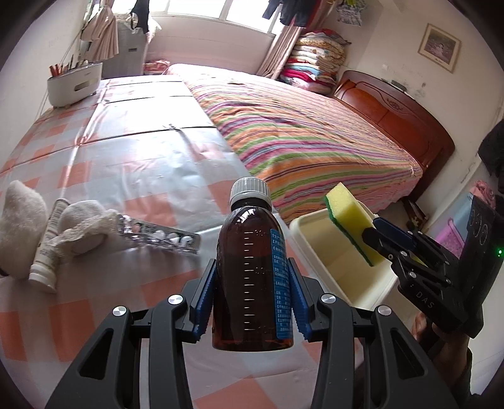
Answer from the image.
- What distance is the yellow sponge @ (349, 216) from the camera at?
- The camera is separated from the yellow sponge @ (349, 216) by 0.169 meters.
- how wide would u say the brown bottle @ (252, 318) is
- The physical width of the brown bottle @ (252, 318) comes out to 0.037 meters.
